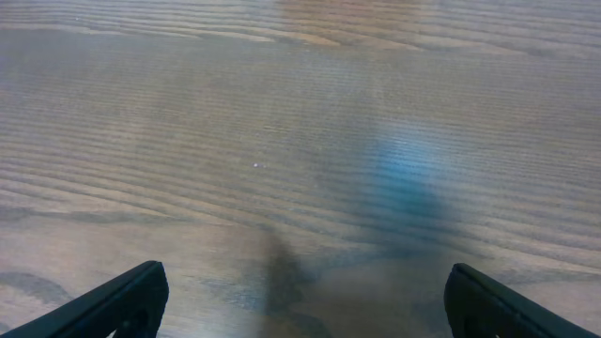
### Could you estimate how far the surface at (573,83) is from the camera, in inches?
9.3 inches.

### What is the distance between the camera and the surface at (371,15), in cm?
29.6 centimeters.

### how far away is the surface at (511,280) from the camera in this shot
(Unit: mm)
170 millimeters.

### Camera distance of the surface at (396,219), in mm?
192 millimeters.

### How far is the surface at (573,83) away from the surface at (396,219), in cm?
18.8 centimeters.

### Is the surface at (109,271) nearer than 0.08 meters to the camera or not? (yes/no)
No.

